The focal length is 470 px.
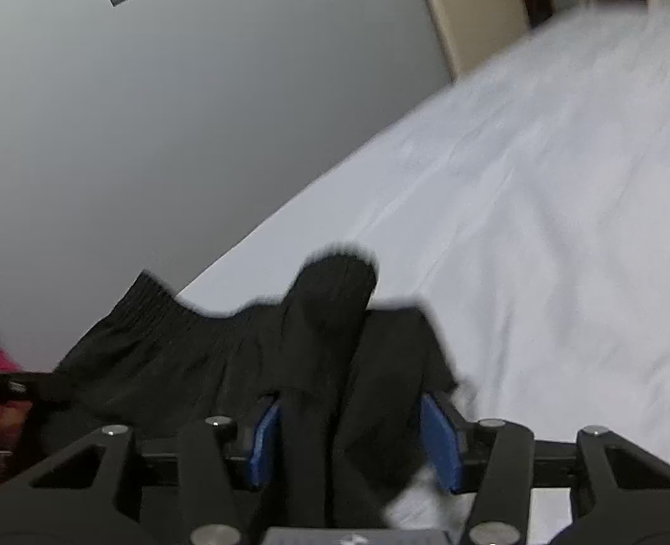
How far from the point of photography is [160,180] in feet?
4.342

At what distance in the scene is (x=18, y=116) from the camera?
1023 mm

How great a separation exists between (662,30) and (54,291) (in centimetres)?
174.1

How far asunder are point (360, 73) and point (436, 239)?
136.3 cm

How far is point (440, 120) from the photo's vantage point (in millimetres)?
773

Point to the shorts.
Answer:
(213, 360)

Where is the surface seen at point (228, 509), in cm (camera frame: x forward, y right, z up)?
(6.4, -1.6, -3.5)

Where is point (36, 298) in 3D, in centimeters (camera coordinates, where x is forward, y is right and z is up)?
(116.3, -85.6, -6.6)

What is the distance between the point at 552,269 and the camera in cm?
39.1

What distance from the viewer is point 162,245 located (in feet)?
4.514

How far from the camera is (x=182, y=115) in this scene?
4.305 feet

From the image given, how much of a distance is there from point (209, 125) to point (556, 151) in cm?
110.1

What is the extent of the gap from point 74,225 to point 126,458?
1329mm

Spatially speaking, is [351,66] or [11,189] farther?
[351,66]

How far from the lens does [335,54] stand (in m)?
1.578

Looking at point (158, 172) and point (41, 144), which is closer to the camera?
point (41, 144)

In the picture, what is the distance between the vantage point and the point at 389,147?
29.69 inches

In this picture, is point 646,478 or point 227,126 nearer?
point 646,478
